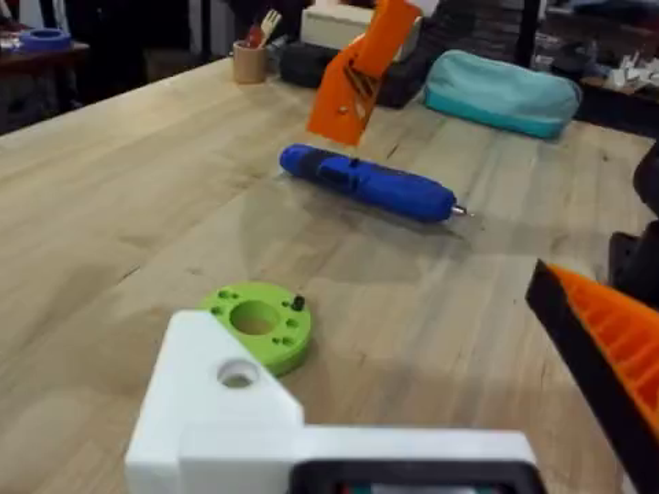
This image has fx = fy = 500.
the depth at pixel <323, 260>?
Options: 18.5 inches | 9.1 inches
18.5 inches
Does pixel <203, 424> lie farther from the camera than the teal pouch near <500, 91>?
Options: No | Yes
No
Find out if pixel <396, 454> is farther than 1 inch from the camera
Options: Yes | No
Yes
What's the distance between pixel <383, 233> and the teal pouch near <500, 91>?
Options: 16.6 inches | 11.4 inches
16.6 inches
How far is pixel <405, 192> to pixel <323, 260>?
Options: 9.1 inches | 4.9 inches | 2.7 inches | 16.9 inches
4.9 inches
I need to know which is nearer the camera, pixel <304, 461> or pixel <648, 389>.
Options: pixel <648, 389> | pixel <304, 461>
pixel <304, 461>
